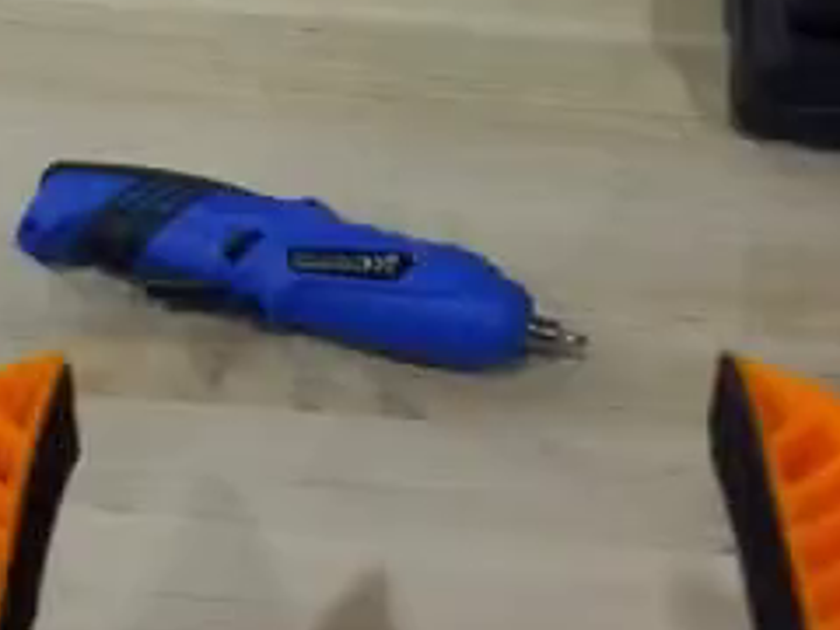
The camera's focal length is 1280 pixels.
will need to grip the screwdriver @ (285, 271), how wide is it ~5.3 centimetres
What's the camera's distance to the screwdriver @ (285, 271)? ~48.7 centimetres
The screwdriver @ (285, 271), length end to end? ~22.4 centimetres
